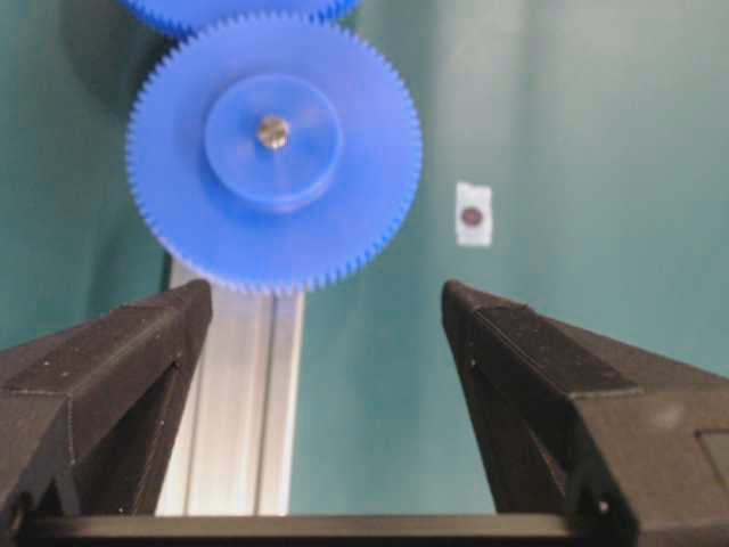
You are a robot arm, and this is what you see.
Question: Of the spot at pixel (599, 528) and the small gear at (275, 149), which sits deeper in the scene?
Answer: the small gear at (275, 149)

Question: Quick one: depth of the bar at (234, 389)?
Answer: about 334 mm

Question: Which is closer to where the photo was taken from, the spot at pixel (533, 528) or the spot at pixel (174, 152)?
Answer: the spot at pixel (533, 528)

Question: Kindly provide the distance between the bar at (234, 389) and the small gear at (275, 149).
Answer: about 115 mm

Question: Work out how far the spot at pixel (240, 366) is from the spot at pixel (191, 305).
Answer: about 196 mm

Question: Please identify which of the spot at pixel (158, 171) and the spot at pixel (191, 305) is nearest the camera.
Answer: the spot at pixel (191, 305)

